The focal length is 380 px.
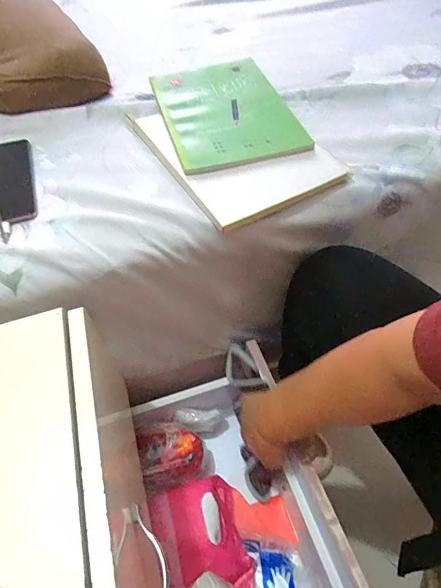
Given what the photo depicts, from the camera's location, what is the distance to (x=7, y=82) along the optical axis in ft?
1.755

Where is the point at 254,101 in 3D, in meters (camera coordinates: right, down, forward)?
(0.049, -0.276, 0.544)

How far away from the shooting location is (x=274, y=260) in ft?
1.617

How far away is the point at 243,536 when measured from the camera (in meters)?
0.519

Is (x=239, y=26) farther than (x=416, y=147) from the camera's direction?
Yes

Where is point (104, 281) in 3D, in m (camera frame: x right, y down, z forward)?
(-0.129, -0.014, 0.424)

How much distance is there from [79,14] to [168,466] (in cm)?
93.8

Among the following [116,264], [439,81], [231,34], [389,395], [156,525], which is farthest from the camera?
[231,34]

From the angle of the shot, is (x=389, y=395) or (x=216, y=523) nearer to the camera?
(x=389, y=395)

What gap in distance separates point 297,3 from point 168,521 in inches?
38.81

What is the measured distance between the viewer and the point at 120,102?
573 mm

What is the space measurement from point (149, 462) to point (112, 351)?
0.161 metres

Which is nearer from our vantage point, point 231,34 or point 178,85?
point 178,85

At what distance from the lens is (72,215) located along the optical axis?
441mm

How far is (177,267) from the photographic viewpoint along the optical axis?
1.462 feet

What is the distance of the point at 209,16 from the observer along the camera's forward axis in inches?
31.00

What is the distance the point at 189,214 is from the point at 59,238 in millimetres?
148

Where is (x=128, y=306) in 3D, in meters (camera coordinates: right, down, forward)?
(-0.112, 0.015, 0.462)

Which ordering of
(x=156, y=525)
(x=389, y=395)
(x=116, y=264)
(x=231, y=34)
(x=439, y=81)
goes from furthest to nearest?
1. (x=231, y=34)
2. (x=439, y=81)
3. (x=156, y=525)
4. (x=116, y=264)
5. (x=389, y=395)

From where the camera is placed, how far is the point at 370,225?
0.499 metres

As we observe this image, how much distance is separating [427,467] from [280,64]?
0.668m

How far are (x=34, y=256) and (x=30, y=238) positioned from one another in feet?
0.090

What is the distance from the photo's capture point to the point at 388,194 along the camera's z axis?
479 mm
